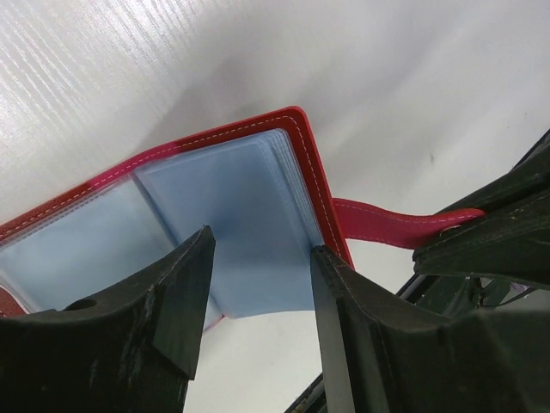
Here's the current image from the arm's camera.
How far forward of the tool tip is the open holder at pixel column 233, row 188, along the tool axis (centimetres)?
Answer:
In the gripper's forward direction, the gap from the tips to the open holder at pixel column 233, row 188 measures 1.2 centimetres.
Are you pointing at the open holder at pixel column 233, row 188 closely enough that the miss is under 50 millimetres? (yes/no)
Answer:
yes
